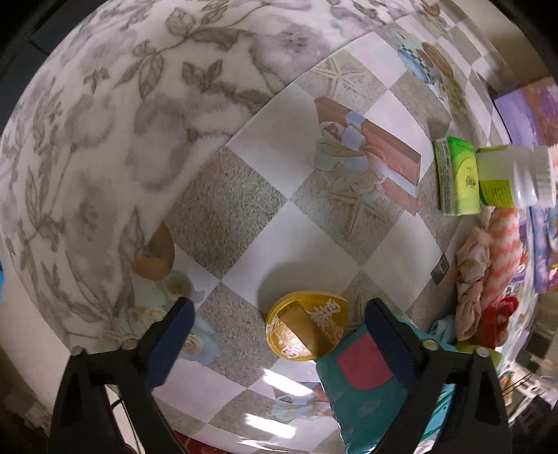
I'd like the distance from the camera to the spot at pixel [198, 386]. In m, please. Tell me briefly.
Answer:
About 0.126 m.
Estimate depth: the spot at pixel [354, 138]. In m, please. Tell me briefly.
Answer:
Roughly 0.123 m from the viewpoint.
What's the range from the camera to the spot at pixel [294, 412]? In m, please. Answer in a sentence.
Answer:
The spot at pixel [294, 412] sits about 0.145 m away.
